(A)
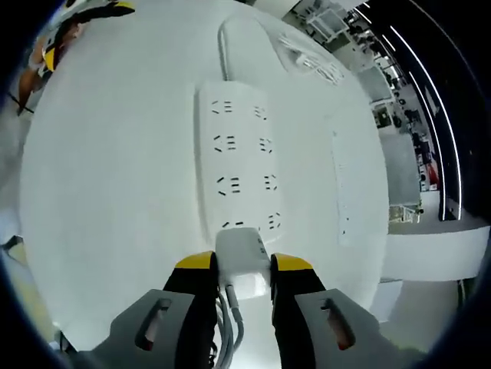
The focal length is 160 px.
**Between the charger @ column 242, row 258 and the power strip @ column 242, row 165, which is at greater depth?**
The power strip.

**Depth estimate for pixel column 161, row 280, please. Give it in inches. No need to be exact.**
6 in.

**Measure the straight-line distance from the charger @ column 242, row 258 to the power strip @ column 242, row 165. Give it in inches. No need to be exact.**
4 in.

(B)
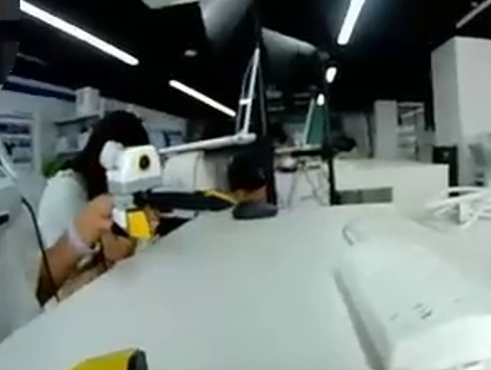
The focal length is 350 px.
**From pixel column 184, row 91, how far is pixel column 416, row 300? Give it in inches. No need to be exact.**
246 in.

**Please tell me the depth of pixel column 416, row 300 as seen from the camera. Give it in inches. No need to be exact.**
7 in.

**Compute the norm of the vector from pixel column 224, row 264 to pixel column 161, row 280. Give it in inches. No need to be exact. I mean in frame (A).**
4 in.

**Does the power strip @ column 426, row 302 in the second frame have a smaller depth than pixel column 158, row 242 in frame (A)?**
No.

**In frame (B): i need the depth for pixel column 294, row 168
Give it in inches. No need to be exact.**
88 in.

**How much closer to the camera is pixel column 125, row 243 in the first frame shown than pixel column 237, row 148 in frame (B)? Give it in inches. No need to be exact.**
35 in.

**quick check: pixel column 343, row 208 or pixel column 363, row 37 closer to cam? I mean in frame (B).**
Pixel column 343, row 208.

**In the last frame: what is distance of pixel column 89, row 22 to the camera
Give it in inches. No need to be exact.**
145 in.

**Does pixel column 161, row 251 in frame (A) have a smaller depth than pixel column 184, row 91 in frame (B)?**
Yes.

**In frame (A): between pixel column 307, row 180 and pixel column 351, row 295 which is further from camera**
Pixel column 351, row 295.

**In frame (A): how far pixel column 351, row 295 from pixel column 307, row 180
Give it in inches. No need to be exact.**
17 in.

